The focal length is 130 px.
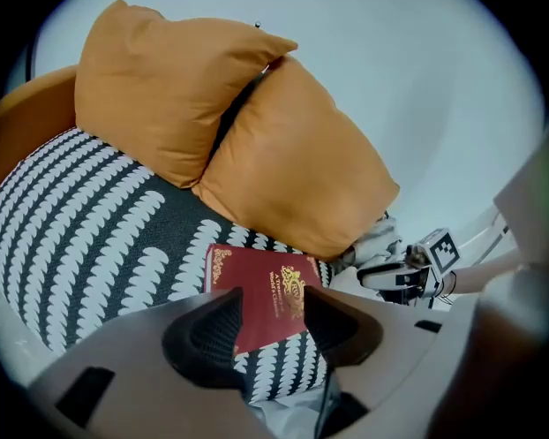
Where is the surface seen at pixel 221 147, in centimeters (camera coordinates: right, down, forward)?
(-10.6, -14.4, 23.8)

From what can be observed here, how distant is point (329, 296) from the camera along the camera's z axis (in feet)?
0.233

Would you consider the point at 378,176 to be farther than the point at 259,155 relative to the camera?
Yes

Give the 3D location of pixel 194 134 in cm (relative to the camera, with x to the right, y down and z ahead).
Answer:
(-12.9, -13.9, 17.7)

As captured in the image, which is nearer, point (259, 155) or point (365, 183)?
point (259, 155)

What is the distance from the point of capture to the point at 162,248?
18.3 cm

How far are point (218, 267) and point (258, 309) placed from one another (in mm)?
95

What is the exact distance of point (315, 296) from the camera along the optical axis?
0.078 meters

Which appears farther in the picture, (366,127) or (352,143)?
(366,127)

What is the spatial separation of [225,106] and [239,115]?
0.137ft

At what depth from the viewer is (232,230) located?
29.8 centimetres

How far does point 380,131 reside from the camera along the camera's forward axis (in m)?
0.305

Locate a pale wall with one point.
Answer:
[414, 83]

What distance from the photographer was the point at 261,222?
0.314 meters

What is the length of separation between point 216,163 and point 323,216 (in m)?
0.268

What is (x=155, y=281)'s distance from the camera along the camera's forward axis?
0.501 ft

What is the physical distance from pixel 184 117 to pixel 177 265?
23.3 centimetres

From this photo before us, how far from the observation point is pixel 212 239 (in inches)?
9.97
